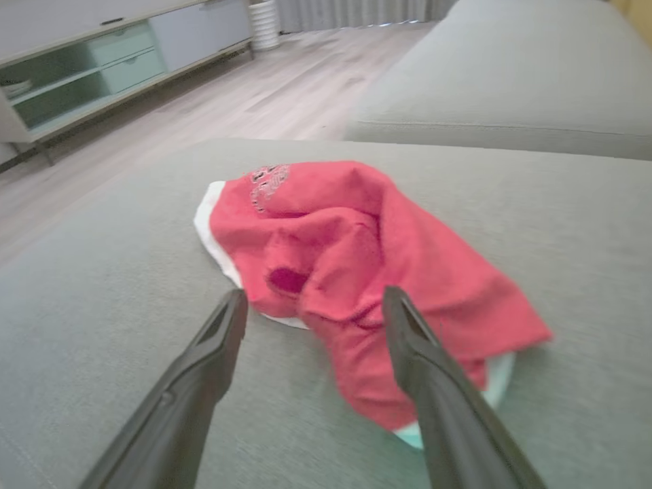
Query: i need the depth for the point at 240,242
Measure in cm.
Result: Looks like 28.0 centimeters.
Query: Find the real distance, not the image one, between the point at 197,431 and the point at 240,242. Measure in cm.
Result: Close to 22.2 centimeters.
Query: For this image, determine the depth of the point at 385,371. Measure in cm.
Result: That's 14.7 centimeters.
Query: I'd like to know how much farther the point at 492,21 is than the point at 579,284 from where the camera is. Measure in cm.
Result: Close to 75.8 centimeters.
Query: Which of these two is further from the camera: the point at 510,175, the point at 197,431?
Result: The point at 510,175 is the more distant one.
